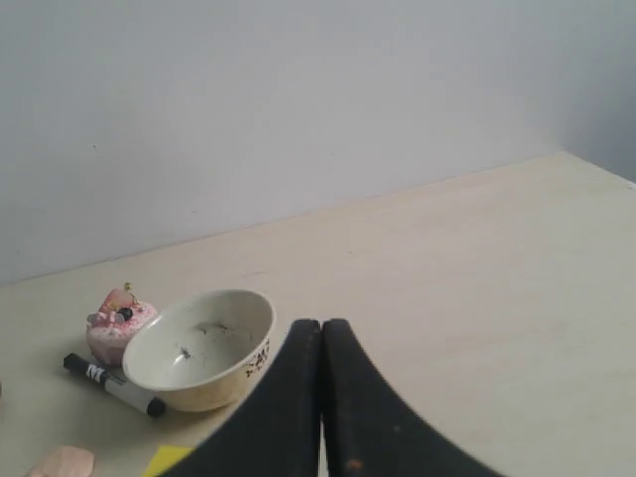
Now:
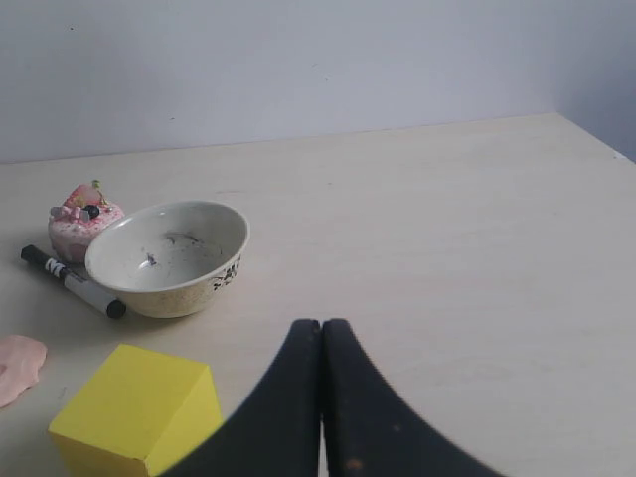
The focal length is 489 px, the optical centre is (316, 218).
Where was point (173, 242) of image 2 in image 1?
[204, 333]
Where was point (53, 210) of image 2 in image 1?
[89, 317]
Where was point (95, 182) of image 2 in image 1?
[127, 284]
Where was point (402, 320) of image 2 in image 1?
[438, 384]
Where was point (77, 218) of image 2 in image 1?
[112, 322]
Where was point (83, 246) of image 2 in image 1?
[120, 349]
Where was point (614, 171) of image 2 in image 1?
[630, 202]
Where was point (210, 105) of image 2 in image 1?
[227, 194]
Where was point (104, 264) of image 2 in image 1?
[141, 365]
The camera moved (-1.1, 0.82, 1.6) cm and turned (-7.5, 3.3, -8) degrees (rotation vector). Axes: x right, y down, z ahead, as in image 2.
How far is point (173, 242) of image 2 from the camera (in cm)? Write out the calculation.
Same point in image 1: (204, 333)
Lens distortion: small
Without the rotation = (204, 333) rotated by (7.5, -3.3, 8) degrees = (166, 250)
Shift in y = 250 − 242 = 8 px, too small to triangulate
Depth by eye ≈ 45.5 cm
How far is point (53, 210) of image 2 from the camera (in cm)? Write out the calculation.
Same point in image 1: (89, 317)
Lens distortion: small
Without the rotation = (89, 317) rotated by (7.5, -3.3, 8) degrees = (50, 219)
Shift in y = 219 − 210 = 9 px, too small to triangulate
Depth by eye ≈ 47.2 cm
